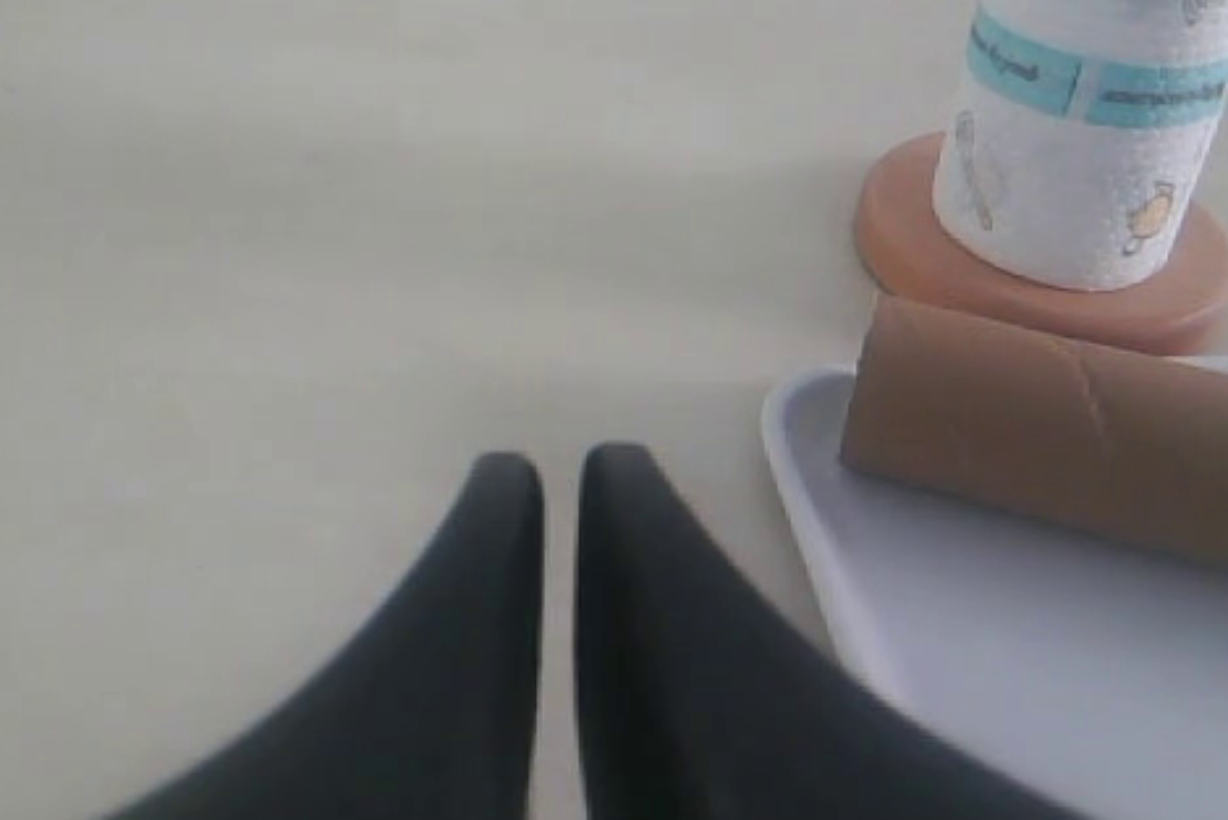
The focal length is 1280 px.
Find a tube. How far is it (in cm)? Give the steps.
Pixel: (1116, 446)
Edge pixels: (1117, 539), (1161, 360)
Apparent span = sqrt((1161 - 1117)**2 + (539 - 360)**2) = 184 px
True span ~ 4.9 cm
Distance from the camera = focal length * true span / apparent span = 1280 * 4.9 / 184 = 34.1 cm
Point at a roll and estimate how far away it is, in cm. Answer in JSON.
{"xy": [1129, 30], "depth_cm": 36.5}
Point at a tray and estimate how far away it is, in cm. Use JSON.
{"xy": [985, 658], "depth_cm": 32.5}
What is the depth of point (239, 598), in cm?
32.8
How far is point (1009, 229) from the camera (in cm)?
42.7
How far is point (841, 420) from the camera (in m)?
0.39
